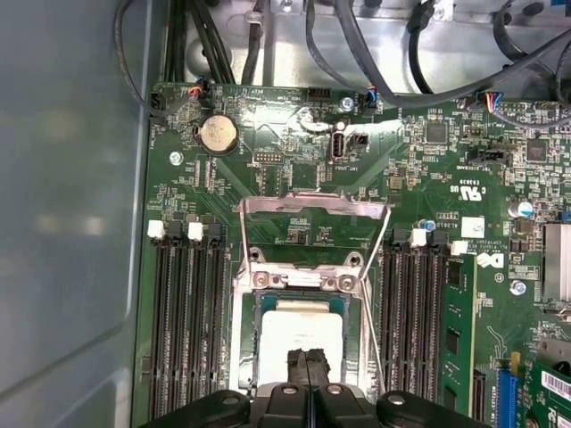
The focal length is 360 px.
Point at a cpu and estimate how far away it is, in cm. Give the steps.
Location: (298, 333)
Opposite edges: (259, 347), (343, 347)
Span in the image = 343 - 259 = 84 px
Actual span ≈ 4.4 cm
Depth = focal length × actual span / span in the image = 360 × 4.4 / 84 = 18.9 cm
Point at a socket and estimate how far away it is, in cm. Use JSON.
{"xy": [300, 282], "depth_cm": 19.1}
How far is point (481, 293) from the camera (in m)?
0.197
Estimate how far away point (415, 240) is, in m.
0.179
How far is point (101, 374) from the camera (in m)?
0.163
